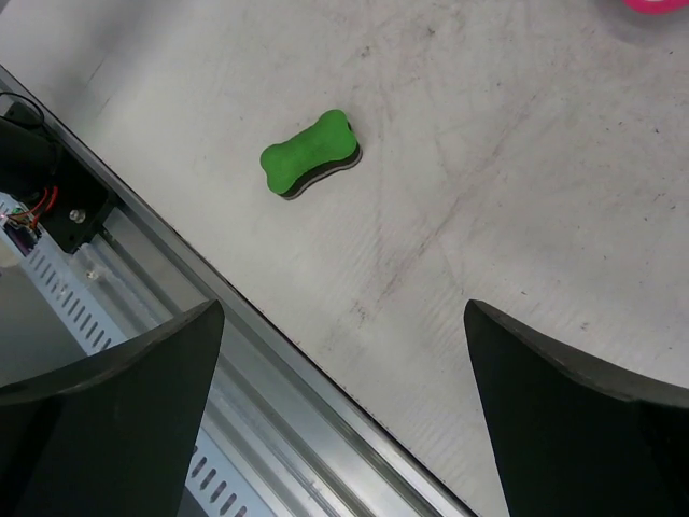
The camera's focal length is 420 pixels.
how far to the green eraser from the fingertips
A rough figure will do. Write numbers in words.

Seventeen centimetres

